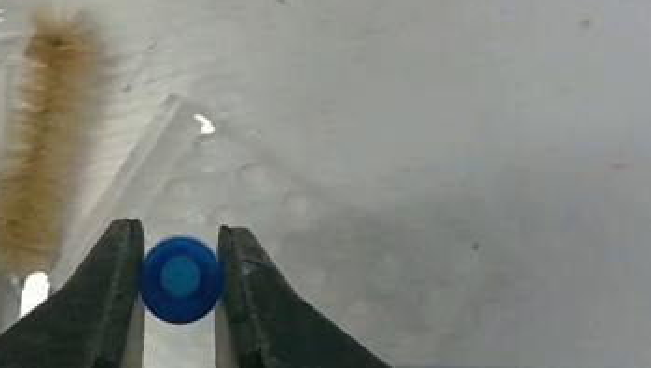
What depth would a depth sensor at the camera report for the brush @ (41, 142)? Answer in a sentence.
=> Relative to the camera, the brush @ (41, 142) sits at a depth of 27.1 centimeters.
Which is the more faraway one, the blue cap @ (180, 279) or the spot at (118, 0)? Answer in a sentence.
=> Comparing the spot at (118, 0) and the blue cap @ (180, 279), the more distant object is the spot at (118, 0).
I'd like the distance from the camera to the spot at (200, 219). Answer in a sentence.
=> The spot at (200, 219) lies at roughly 29.6 centimeters from the camera.
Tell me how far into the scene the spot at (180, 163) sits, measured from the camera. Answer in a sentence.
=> From where the picture was taken, the spot at (180, 163) is about 29.5 centimeters away.
